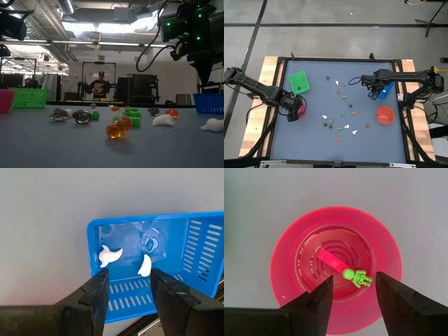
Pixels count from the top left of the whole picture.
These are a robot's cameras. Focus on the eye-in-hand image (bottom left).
Prompt: Which way should I jog the tool to line it up with the blue tray at pixel (209,252), left or right?
Response: Right.

Prompt: What's the range from the camera to the blue tray at pixel (209,252)?
Response: 183 millimeters.

